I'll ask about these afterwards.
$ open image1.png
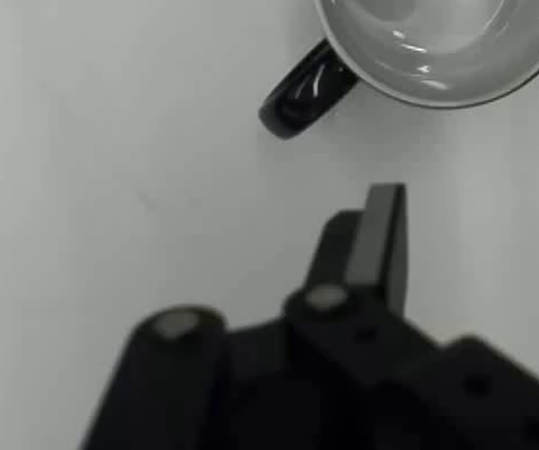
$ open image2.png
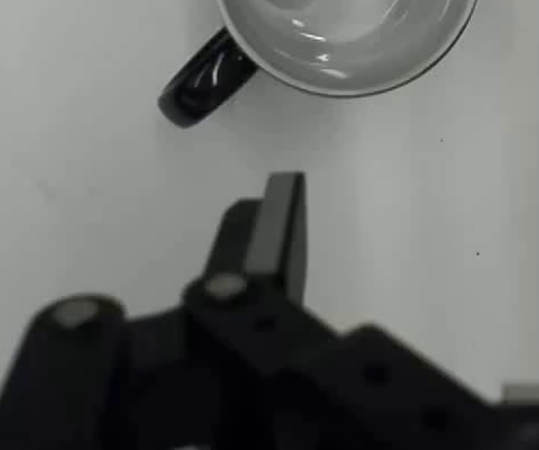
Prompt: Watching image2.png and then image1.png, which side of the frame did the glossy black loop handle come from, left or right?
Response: left

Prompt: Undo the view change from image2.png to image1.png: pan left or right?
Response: right

